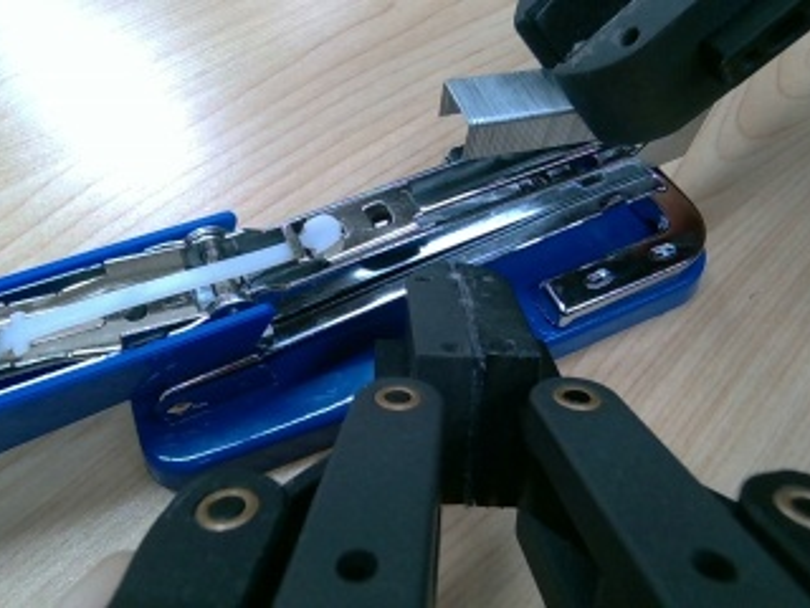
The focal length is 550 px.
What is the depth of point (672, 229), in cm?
12.4
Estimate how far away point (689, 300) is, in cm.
13.4
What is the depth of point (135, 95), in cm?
17.6
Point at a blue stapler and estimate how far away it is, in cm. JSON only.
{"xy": [213, 323], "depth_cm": 9.0}
